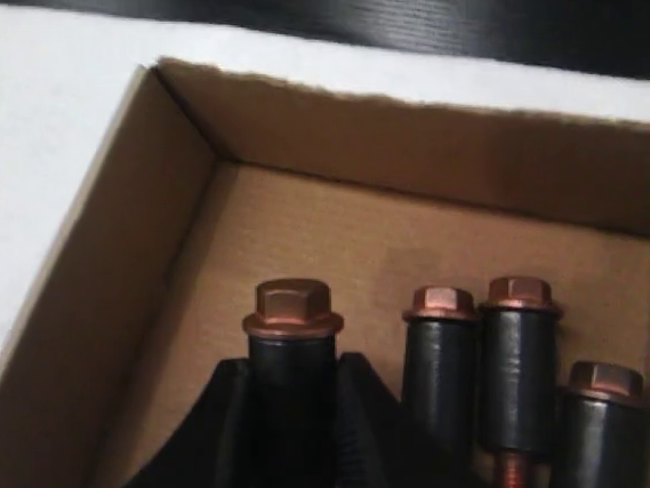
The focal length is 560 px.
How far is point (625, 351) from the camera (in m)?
0.155
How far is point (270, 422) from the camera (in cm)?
10.9
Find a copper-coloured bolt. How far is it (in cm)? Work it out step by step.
Position in the image: (294, 305)
Endpoints: (293, 279), (293, 338)
Size in pixels = 338 − 279 = 59 px
True size ≈ 1.2 cm
Depth = focal length × true size / size in pixels = 560 × 1.2 / 59 = 11.4 cm
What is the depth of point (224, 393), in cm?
10.5
